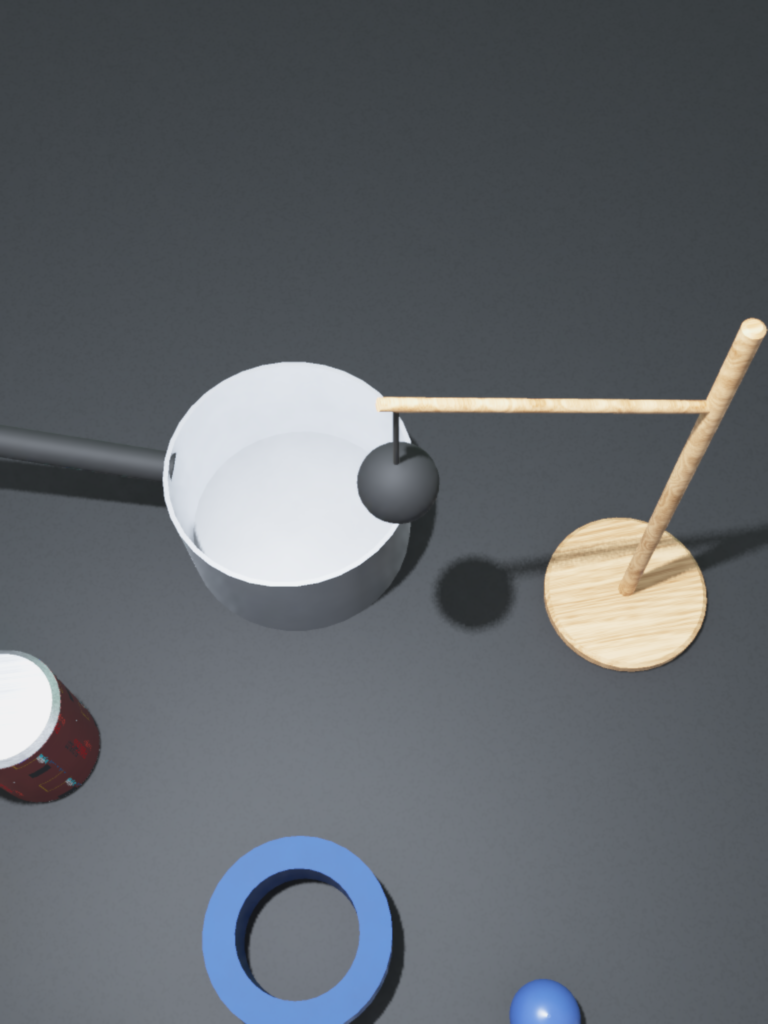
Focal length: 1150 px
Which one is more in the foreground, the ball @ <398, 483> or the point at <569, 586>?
the ball @ <398, 483>
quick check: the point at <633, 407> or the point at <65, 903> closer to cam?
the point at <633, 407>
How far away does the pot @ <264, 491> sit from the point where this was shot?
873 mm
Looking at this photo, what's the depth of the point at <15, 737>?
688 mm
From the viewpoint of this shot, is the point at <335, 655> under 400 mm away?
no
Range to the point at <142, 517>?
869 mm
